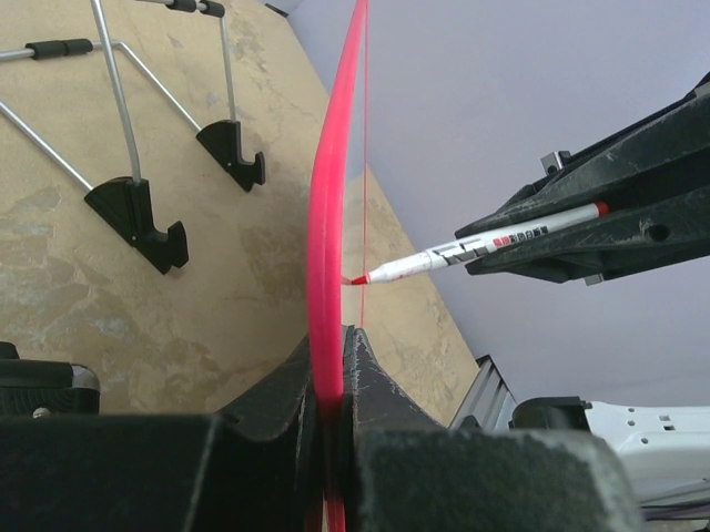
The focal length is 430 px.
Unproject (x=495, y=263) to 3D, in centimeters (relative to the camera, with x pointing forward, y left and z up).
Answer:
(20.2, -6.2, 0.3)

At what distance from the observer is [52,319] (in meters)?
0.24

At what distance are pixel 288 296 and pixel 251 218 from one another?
0.08m

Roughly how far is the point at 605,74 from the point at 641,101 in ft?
0.20

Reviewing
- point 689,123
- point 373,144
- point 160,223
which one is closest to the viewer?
point 689,123

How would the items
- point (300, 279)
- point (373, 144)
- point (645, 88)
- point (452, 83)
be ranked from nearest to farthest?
point (300, 279) → point (645, 88) → point (452, 83) → point (373, 144)

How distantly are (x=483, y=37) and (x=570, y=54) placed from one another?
0.13 meters

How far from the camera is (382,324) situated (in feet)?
1.72

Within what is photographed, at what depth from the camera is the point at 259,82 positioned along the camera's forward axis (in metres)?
0.56

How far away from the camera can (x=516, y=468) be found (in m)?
0.04

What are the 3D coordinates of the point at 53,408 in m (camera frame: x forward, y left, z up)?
(0.159, 0.115, -0.052)

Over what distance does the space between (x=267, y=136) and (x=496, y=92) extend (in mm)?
373

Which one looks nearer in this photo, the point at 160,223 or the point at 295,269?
the point at 160,223

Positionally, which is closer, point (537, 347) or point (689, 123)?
point (689, 123)

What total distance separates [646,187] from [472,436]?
0.22m

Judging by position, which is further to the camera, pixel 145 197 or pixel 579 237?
pixel 145 197

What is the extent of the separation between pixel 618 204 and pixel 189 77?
0.42 m

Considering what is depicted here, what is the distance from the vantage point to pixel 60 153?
28.7 cm

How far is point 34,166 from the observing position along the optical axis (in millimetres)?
268

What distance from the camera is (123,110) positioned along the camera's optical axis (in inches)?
10.08

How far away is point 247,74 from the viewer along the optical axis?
55.3 cm

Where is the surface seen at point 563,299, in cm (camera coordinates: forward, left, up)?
(67.9, -31.7, -4.8)

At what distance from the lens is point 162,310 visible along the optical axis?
293mm
